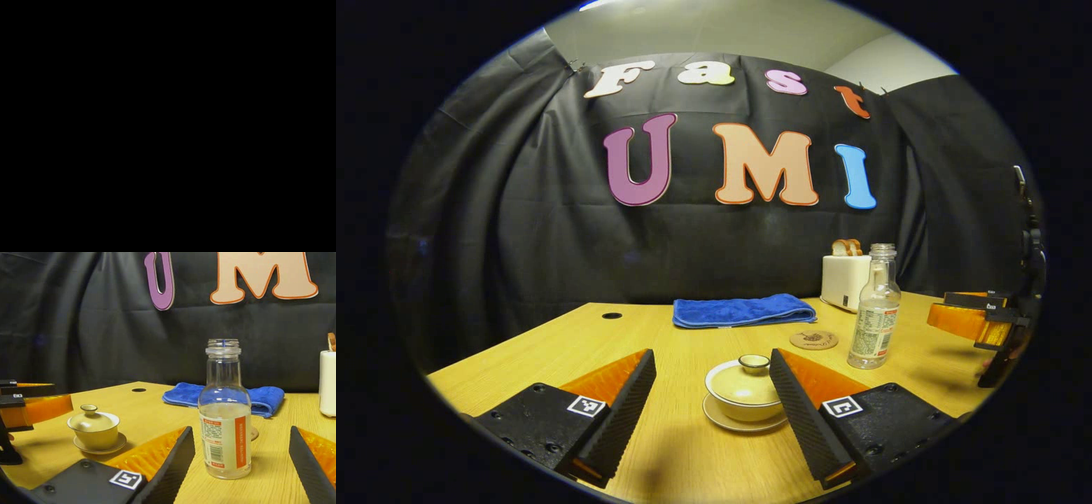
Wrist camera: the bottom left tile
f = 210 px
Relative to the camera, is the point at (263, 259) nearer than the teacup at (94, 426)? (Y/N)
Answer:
N
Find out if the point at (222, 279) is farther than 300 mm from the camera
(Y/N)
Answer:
Y
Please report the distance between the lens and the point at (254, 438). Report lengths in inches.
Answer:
12.8 in
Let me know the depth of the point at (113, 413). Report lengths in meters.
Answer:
0.537 m
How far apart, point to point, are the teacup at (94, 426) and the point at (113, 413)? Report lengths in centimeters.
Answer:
24.7 cm
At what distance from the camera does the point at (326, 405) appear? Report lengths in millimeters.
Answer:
322 mm
